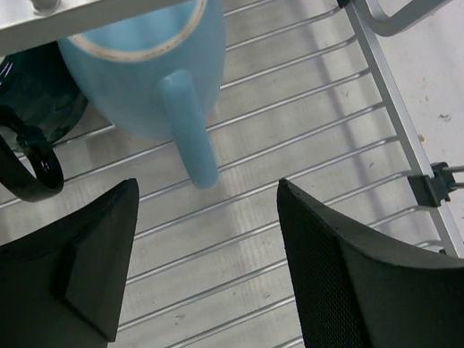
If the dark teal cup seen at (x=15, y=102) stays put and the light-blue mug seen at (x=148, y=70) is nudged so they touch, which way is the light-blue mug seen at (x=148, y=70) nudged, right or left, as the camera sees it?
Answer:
left
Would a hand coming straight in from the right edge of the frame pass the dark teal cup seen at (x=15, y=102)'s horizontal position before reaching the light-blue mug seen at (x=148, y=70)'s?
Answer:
no
